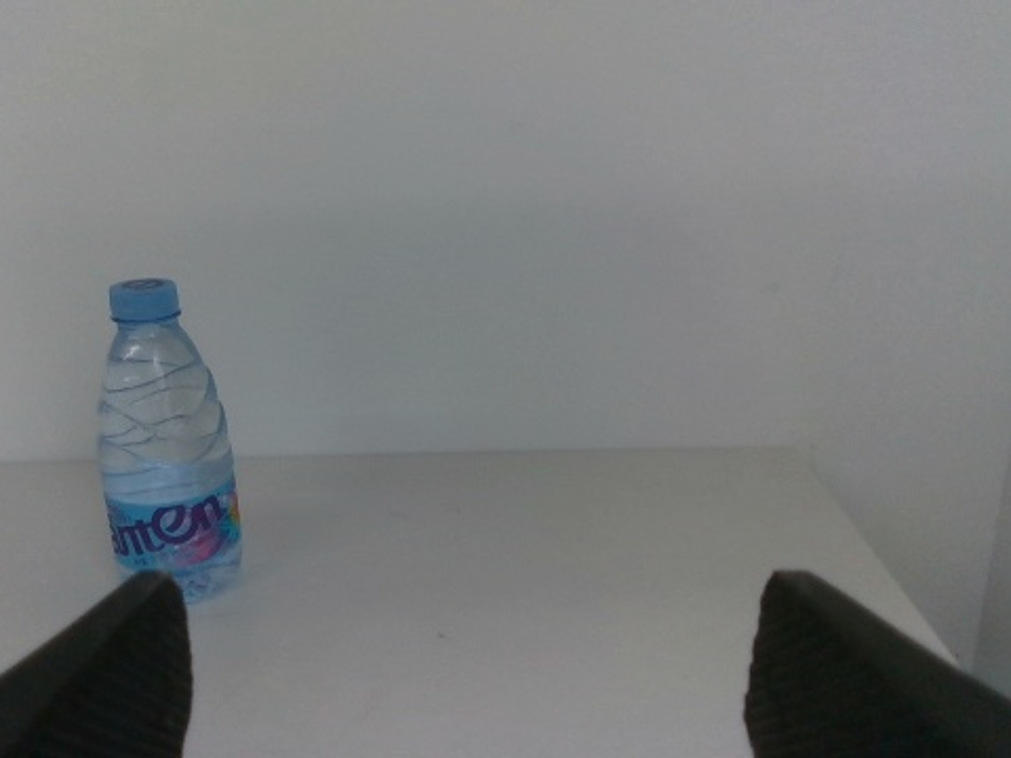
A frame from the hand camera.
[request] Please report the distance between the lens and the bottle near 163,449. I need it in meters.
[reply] about 0.465 meters
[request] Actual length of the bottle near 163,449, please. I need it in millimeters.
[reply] about 165 millimeters
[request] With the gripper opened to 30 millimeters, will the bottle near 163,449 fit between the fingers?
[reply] nope
